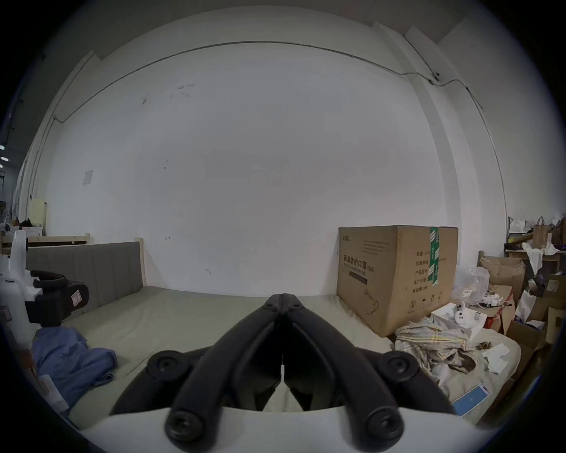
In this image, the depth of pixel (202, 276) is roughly 1069 millimetres.
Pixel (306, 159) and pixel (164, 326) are 1338 millimetres apart.
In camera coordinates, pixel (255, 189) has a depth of 1122 millimetres.
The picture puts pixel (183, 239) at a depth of 1063 millimetres.
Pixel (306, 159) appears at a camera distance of 1154 millimetres.
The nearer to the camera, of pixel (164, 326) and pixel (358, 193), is pixel (164, 326).
